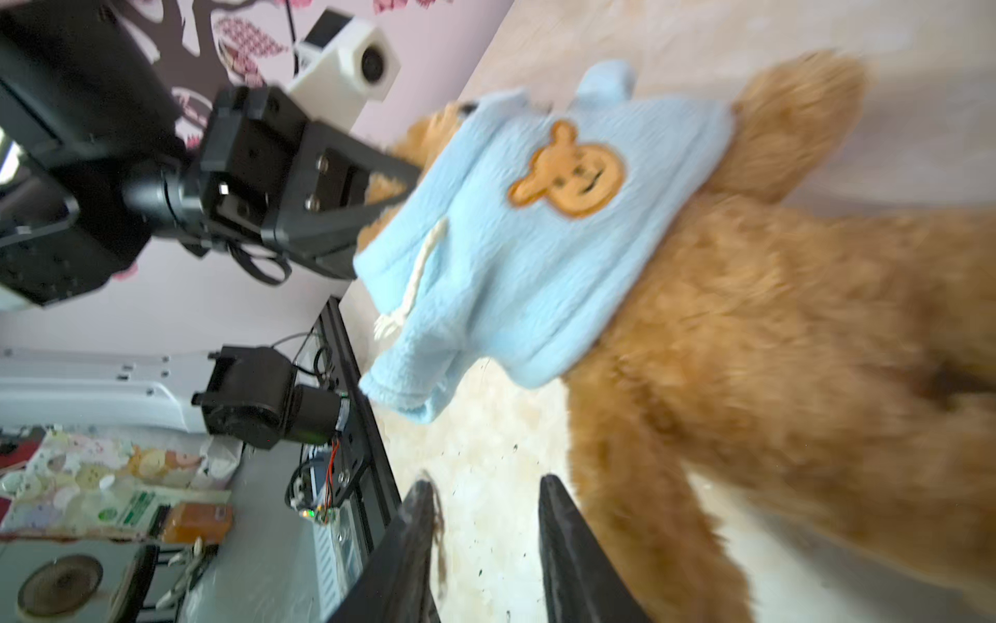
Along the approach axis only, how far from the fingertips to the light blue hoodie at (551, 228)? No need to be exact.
Roughly 52 millimeters ahead of the tips.
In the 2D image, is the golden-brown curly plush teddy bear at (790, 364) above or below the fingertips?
In the 2D image, the golden-brown curly plush teddy bear at (790, 364) is above the fingertips.
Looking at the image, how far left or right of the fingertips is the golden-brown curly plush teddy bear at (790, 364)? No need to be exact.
Maybe 83 millimeters to the right.
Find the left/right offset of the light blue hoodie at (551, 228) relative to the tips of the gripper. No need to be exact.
Approximately 24 millimeters to the right.
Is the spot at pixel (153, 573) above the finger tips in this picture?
No.
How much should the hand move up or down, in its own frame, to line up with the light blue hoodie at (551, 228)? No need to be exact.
In the gripper's frame, the vertical correction needed to align with the light blue hoodie at (551, 228) is 54 millimeters up.
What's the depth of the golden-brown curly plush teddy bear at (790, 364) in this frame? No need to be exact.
The camera is 93 millimeters from the golden-brown curly plush teddy bear at (790, 364).
